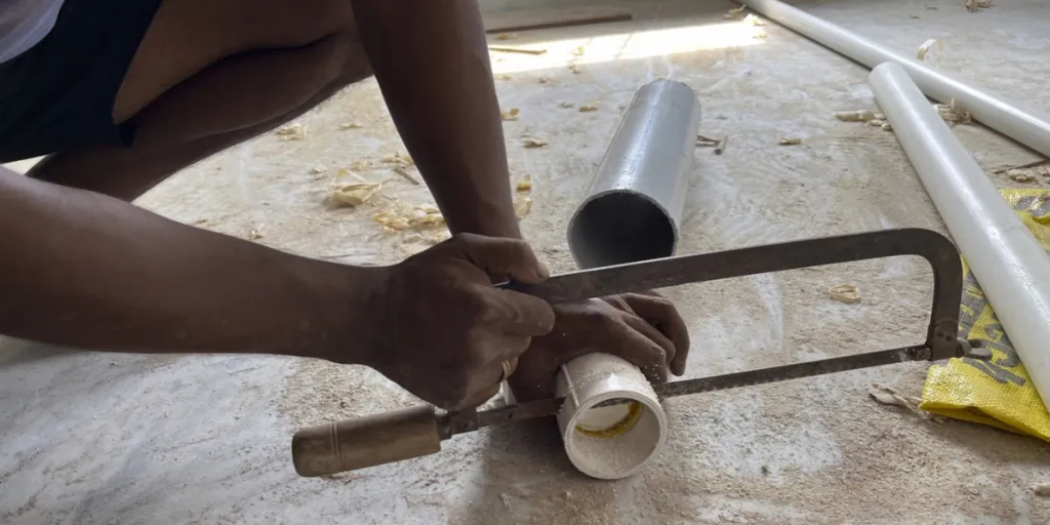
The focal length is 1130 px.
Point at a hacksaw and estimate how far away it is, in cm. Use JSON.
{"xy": [654, 275], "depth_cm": 65.8}
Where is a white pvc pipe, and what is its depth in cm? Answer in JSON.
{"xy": [612, 425], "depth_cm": 72.6}
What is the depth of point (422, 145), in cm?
70.2
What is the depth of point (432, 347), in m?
0.619
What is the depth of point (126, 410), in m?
0.814
